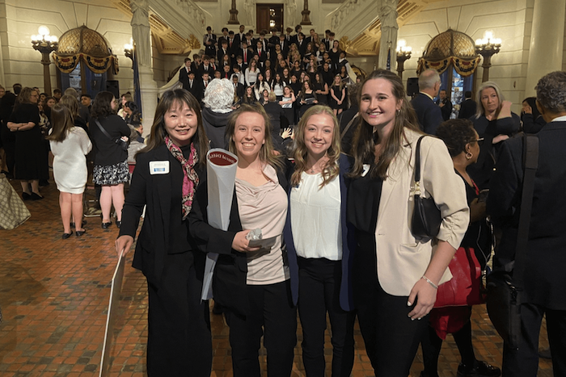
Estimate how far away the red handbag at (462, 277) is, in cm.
226.0
